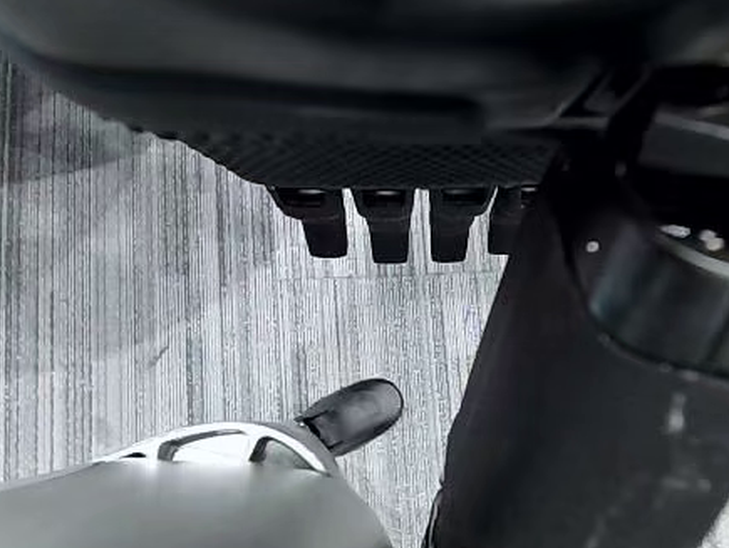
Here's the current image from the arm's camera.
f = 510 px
(1) Let me know the depth of the spot at (565, 491). [centimeters] Return JSON.
Solution: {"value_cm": 5.6}
(2) How far is the spot at (165, 232) away from the spot at (220, 520)? [centimeters] Return JSON.
Solution: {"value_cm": 58.4}
(3) Would you say the spot at (220, 520) lies more than 5 cm from where the camera is? Return JSON.
Solution: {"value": true}
(4) What's the distance from my viewpoint to the spot at (478, 277)? [centimeters] Return JSON.
Solution: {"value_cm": 64.1}
(5) I'd like the distance from the camera to the spot at (460, 32). [centimeters] Return JSON.
Solution: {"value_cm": 4.7}
(6) Quick one: depth of the spot at (610, 535)? [centimeters] Return JSON.
Solution: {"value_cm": 5.5}
(7) Give me the depth of the spot at (319, 332). [centimeters] Return JSON.
Solution: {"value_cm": 62.0}
(8) Judge whether the spot at (165, 232) lies more than 40 cm away from the camera. Return JSON.
Solution: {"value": true}
